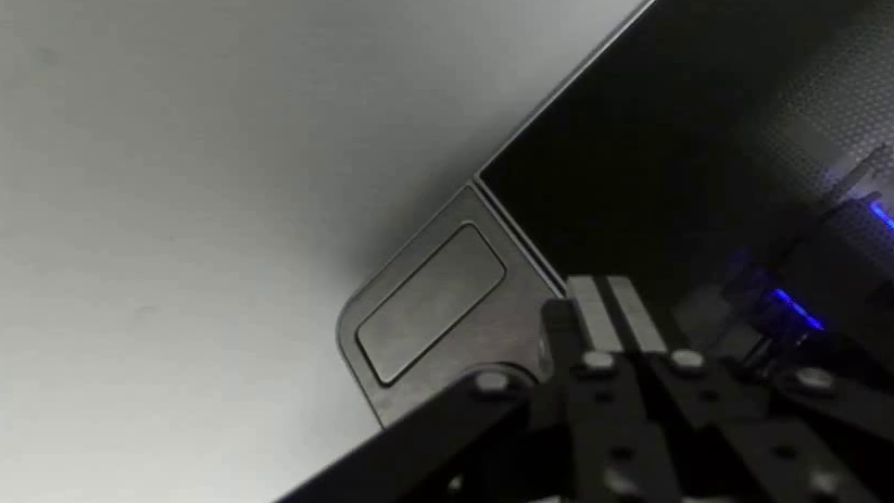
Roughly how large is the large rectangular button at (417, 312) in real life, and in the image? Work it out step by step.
Actual size ≈ 5.9 cm
Edge pixels: (368, 359), (489, 246)
Size in the image = sqrt((489 - 368)^2 + (359 - 246)^2) = 166 px
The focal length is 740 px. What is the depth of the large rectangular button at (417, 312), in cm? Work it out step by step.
Distance from the camera = focal length * actual size / size in the image = 740 * 5.9 / 166 = 26.3 cm
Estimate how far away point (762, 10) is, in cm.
22.7
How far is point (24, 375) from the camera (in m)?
0.24
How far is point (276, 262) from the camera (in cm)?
26.0
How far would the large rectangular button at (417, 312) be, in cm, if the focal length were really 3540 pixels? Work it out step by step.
Distance from the camera = focal length * actual size / size in the image = 3540 * 5.9 / 166 = 125.8 cm
